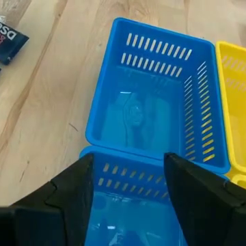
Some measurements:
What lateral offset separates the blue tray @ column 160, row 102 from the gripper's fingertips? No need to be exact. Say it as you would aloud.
fifty-one millimetres to the right
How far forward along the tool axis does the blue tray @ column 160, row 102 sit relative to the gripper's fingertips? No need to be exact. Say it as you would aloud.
one hundred fifty-seven millimetres
